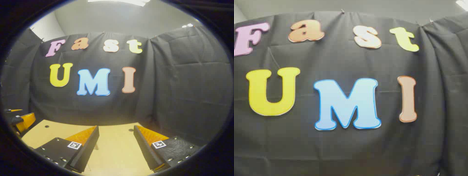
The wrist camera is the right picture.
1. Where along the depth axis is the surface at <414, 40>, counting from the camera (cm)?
108.3 cm from the camera.
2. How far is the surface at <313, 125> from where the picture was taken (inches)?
It's about 30.3 in away.
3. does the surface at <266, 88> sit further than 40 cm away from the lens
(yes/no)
Yes
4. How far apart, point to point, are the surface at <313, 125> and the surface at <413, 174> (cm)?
Around 81.9 cm, point to point.
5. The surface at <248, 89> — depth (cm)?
Roughly 74.5 cm.
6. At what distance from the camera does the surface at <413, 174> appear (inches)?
Estimated at 32.3 in.
